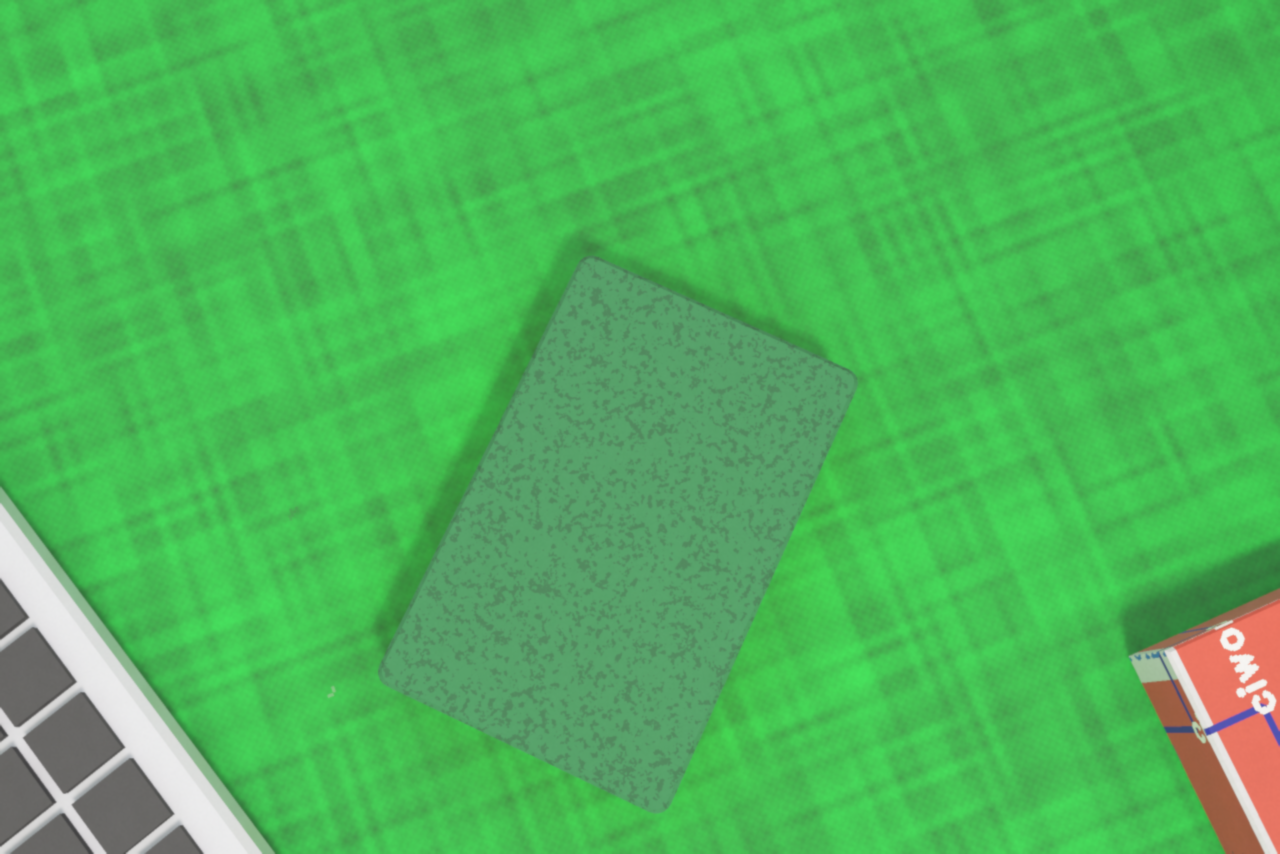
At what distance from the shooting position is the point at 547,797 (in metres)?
0.35

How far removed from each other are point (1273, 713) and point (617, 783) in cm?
14.5

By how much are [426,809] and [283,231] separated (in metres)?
0.15

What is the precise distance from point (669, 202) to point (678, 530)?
0.09 meters

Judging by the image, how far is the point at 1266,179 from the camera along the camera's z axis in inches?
15.10

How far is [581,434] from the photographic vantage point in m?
0.34

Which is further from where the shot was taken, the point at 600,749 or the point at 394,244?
the point at 394,244

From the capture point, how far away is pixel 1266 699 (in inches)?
13.04

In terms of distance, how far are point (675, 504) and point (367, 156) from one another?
0.12m

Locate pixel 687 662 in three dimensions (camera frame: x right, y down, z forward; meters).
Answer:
(0.011, 0.052, 0.332)

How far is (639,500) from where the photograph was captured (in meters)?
0.34

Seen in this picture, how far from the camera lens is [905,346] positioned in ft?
1.23

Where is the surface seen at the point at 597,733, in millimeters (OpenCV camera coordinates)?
(-9, 67, 329)

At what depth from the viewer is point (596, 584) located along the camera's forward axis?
0.34m

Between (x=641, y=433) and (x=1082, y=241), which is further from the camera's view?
(x=1082, y=241)

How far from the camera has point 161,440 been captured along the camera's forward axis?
36.9 centimetres

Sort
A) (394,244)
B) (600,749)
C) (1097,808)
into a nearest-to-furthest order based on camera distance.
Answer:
1. (600,749)
2. (1097,808)
3. (394,244)
